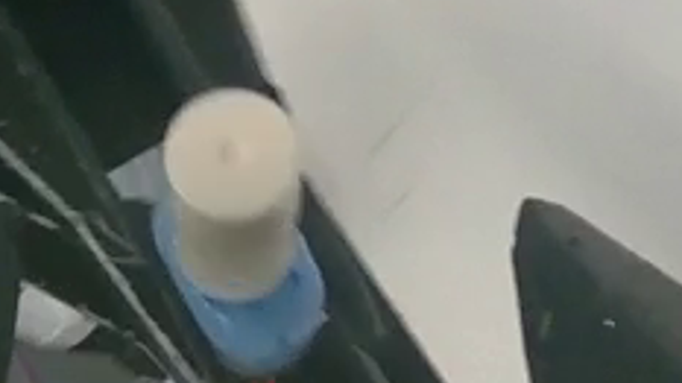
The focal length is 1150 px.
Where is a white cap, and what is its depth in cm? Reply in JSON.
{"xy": [232, 150], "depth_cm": 12.3}
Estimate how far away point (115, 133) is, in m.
0.233
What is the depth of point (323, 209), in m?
0.691
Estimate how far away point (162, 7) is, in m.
0.198
